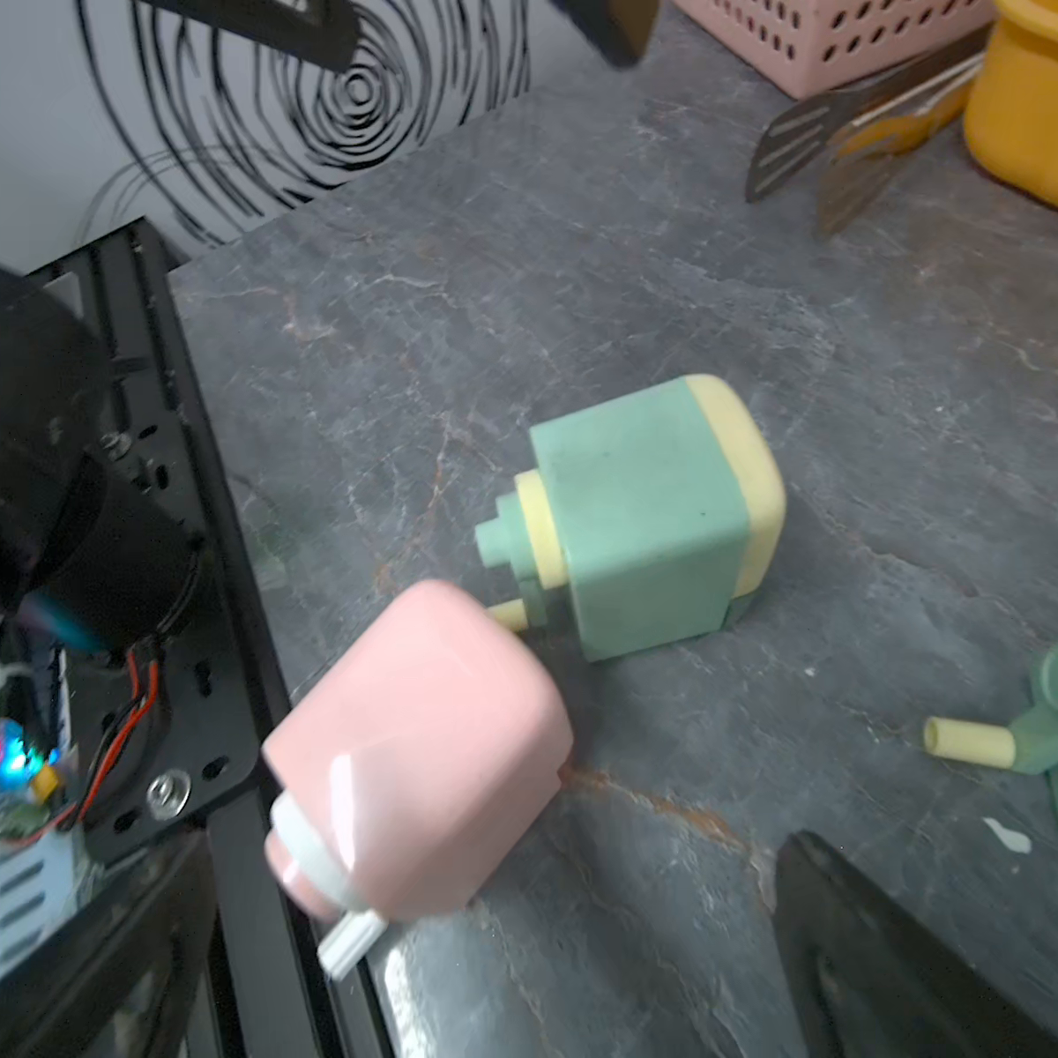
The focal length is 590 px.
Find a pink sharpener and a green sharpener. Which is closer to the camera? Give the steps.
Pink sharpener: at (421, 751), depth: about 14.0 cm
Green sharpener: at (646, 512), depth: about 16.1 cm
Depths: 14.0 < 16.1
Closer: pink sharpener
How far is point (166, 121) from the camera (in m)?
0.414
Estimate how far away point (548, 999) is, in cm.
17.6
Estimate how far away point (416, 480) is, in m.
0.281
